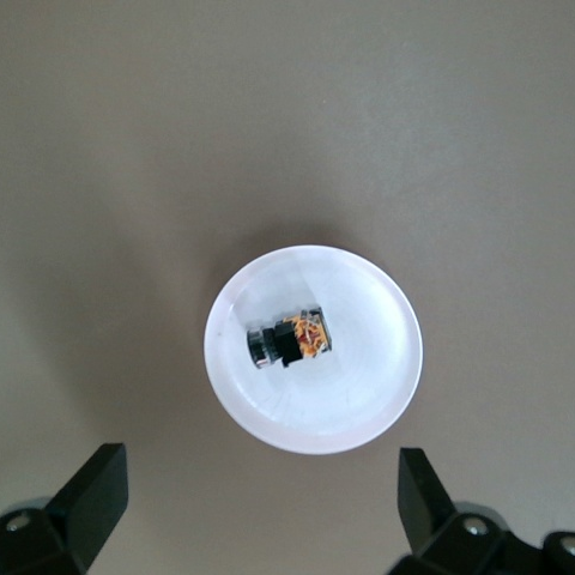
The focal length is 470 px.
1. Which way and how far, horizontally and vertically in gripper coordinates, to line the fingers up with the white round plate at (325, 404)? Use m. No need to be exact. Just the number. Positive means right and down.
0.04, 0.07
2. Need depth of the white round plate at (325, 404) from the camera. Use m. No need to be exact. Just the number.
0.41
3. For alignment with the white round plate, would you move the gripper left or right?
right
